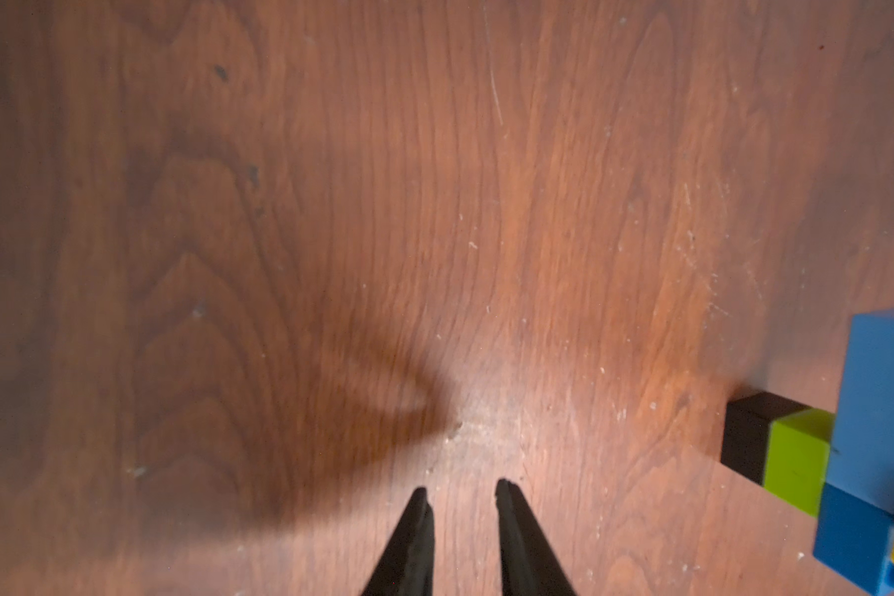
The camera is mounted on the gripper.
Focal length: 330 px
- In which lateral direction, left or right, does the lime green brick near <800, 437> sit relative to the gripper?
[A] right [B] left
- A
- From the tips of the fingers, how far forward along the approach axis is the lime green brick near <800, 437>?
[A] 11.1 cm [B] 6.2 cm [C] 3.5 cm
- C
